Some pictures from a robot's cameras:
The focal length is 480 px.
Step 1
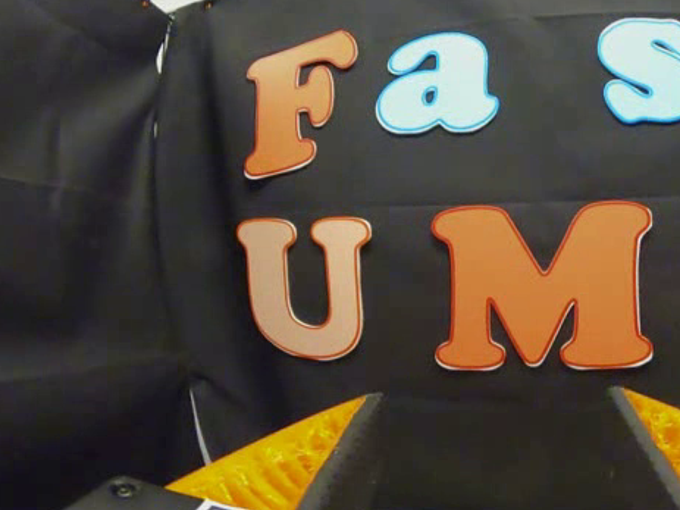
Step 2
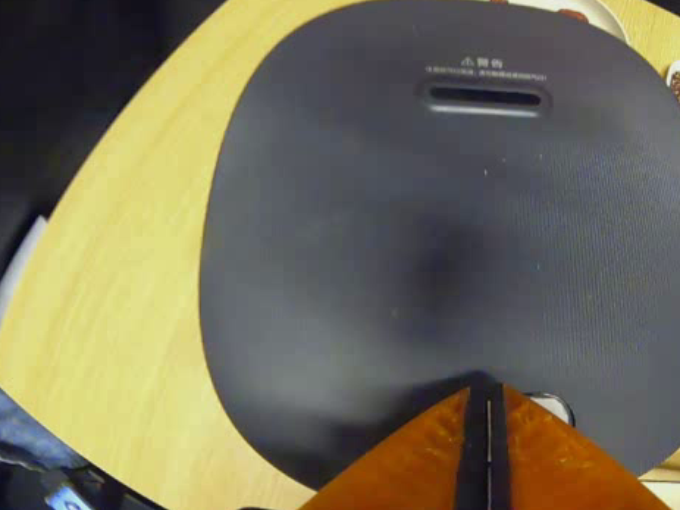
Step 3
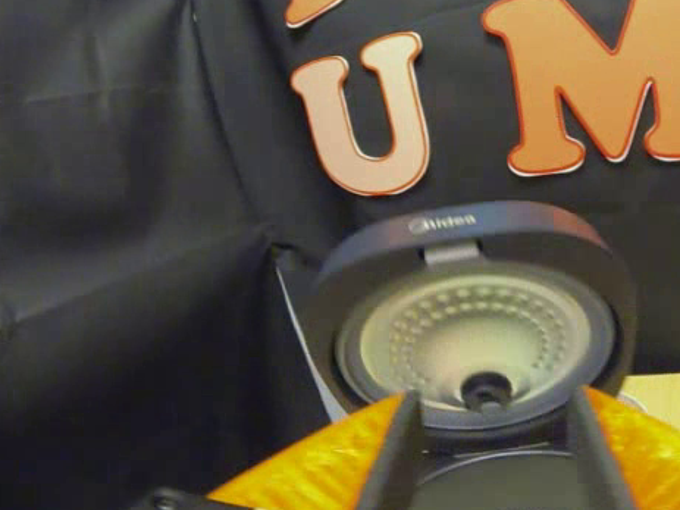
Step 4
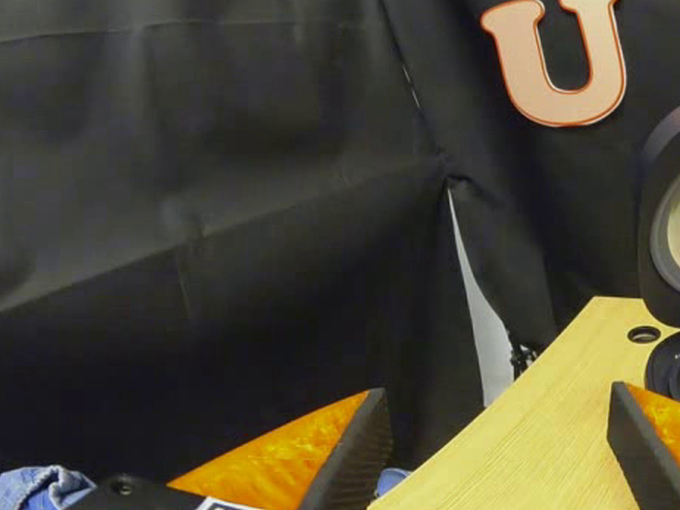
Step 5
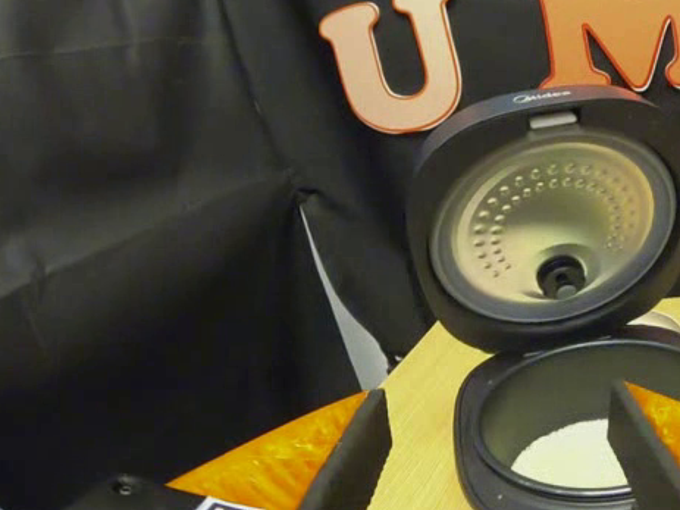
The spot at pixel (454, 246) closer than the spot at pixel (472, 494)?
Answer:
no
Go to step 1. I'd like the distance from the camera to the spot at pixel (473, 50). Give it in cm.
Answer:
76.2 cm
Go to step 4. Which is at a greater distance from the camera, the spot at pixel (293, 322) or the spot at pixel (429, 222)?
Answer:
the spot at pixel (429, 222)
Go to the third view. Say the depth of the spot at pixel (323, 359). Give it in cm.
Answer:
33.1 cm
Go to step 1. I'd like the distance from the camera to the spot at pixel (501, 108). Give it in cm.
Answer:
72.8 cm
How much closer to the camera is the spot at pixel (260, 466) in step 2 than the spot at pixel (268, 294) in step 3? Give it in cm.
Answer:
79.4 cm
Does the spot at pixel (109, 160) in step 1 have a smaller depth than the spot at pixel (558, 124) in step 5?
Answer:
no
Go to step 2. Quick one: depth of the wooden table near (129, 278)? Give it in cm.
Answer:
39.9 cm
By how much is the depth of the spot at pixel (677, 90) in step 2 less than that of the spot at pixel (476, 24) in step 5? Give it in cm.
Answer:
30.8 cm
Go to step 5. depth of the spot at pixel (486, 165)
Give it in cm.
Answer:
29.7 cm
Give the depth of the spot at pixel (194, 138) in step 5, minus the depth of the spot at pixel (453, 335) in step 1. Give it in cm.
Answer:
16.5 cm
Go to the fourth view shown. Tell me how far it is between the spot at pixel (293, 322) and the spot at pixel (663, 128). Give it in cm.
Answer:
67.9 cm
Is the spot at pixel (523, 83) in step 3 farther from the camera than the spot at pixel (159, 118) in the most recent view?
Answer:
no
